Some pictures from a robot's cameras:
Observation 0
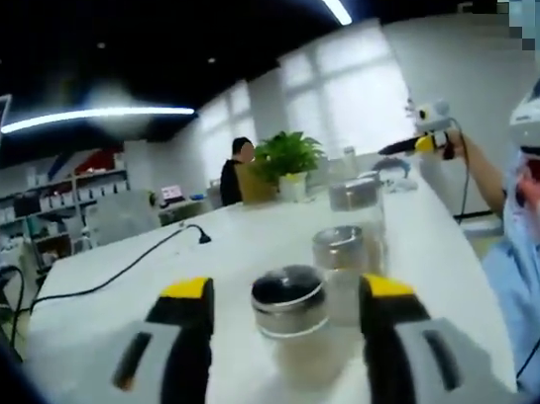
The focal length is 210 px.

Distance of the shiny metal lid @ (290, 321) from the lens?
8.8 centimetres
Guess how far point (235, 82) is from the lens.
332.0 centimetres
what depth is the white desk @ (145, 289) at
30.6 centimetres
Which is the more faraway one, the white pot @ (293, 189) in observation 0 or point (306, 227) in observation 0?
The white pot @ (293, 189) in observation 0
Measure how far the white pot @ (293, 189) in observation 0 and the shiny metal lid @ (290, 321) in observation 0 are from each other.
93.4 centimetres
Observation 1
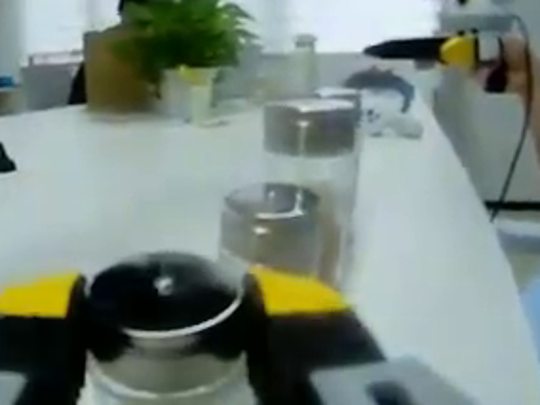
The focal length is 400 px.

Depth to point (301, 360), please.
7.7 centimetres
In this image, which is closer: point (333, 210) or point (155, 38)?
Point (333, 210)
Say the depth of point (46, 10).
319.3 centimetres
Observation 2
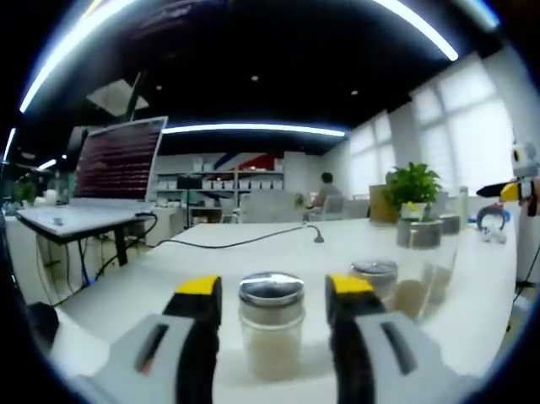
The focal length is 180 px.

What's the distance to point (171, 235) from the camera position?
309.2 centimetres
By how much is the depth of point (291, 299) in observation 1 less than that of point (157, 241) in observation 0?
59.7 centimetres
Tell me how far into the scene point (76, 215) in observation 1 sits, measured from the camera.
37.1 centimetres
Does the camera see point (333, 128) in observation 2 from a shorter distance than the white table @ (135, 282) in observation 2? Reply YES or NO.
NO
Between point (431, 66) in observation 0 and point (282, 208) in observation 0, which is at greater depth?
Point (431, 66) in observation 0
